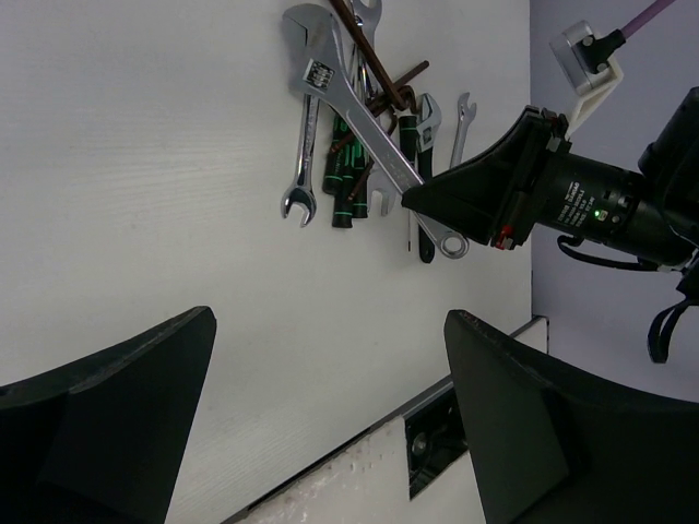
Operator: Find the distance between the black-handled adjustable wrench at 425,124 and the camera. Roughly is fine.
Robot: 47 cm
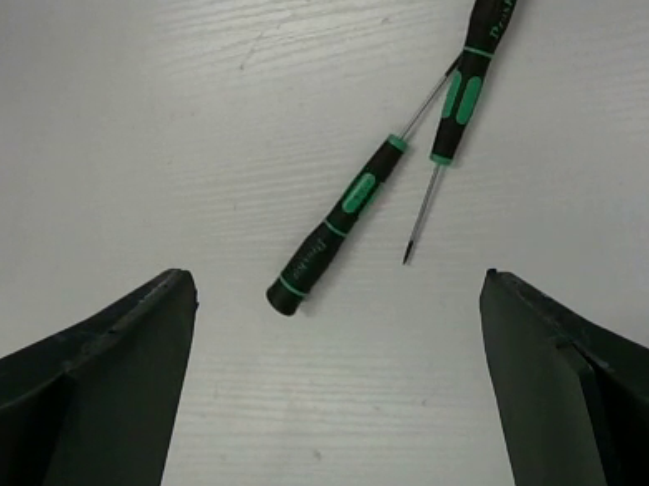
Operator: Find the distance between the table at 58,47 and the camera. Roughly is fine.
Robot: 35 cm
